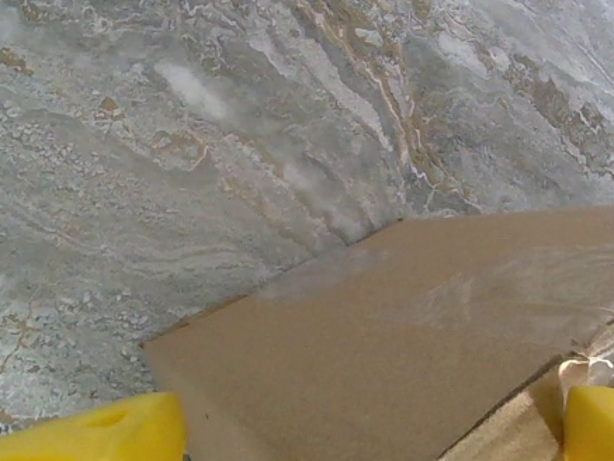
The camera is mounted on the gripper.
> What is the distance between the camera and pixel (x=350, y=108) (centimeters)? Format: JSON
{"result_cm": 26.7}
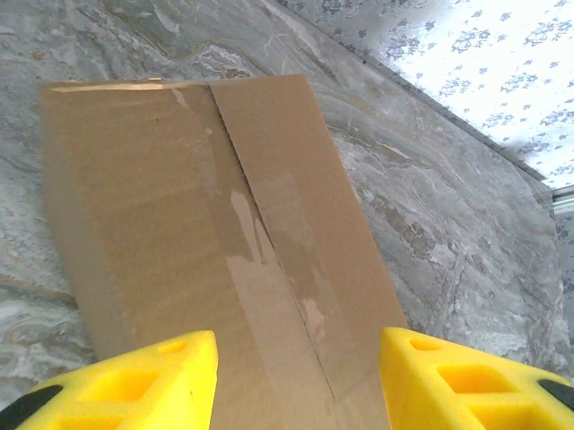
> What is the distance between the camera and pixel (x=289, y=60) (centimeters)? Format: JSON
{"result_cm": 42.0}
